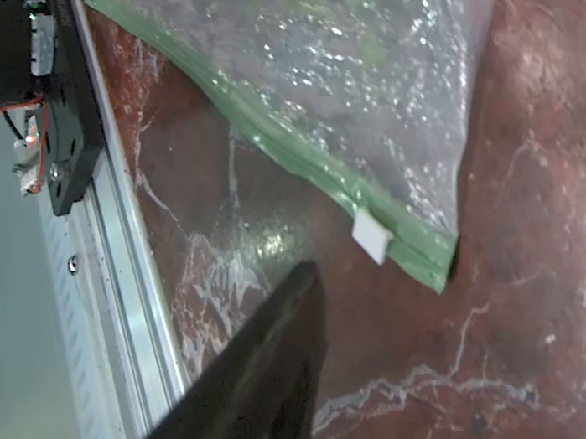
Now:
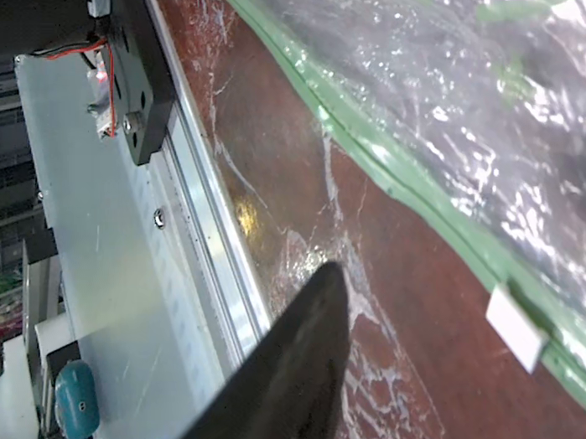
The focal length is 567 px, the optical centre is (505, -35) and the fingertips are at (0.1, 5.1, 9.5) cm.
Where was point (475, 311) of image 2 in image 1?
[343, 236]
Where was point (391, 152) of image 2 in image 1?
[289, 134]
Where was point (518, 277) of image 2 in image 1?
[373, 198]
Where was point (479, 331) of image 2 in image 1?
[347, 256]
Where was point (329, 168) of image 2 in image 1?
[231, 166]
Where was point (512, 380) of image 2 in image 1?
[369, 279]
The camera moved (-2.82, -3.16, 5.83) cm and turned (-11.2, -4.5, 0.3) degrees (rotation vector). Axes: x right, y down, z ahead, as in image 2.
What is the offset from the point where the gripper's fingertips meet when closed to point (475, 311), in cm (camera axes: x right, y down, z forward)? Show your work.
Match in image 1: (343, 236)
Lens distortion: small
Without the rotation = (343, 236) rotated by (11.2, 4.5, -0.3) degrees = (401, 107)
Disparity in y = 107 - 311 = -204 px
Pixels from centre = 107 - (-35) = 142 px
Depth = (focal length * move down - pixels from centre * move ahead) / disparity = (567 * (-3.16) - 142 * 5.83) / (-204) = (-1791.72 - 827.86) / (-204) = -2619.58 / (-204) = 12.8 cm
Right of the camera: about -0.7 cm
Down from the camera: about 7.3 cm
Offset = (right, down, depth) - fingertips = (-0.7, 7.3, 12.8) - (0.1, 5.1, 9.5) = (-0.8, 2.2, 3.3) cm
Between the fingers? no
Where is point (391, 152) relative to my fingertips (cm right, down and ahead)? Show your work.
Match in image 1: (289, 134)
Lens distortion: small
Without the rotation = (289, 134) rotated by (11.2, 4.5, -0.3) degrees = (346, 17)
Disparity in y = 17 - 152 = -135 px
Pixels from centre = 17 - (-35) = 52 px
Depth = (focal length * move down - pixels from centre * move ahead) / disparity = (567 * (-3.16) - 52 * 5.83) / (-135) = (-1791.72 - 303.16) / (-135) = -2094.88 / (-135) = 15.5 cm
Right of the camera: about -3.1 cm
Down from the camera: about 4.8 cm
Offset = (right, down, depth) - fingertips = (-3.1, 4.8, 15.5) - (0.1, 5.1, 9.5) = (-3.2, -0.3, 6.0) cm
Between the fingers? no
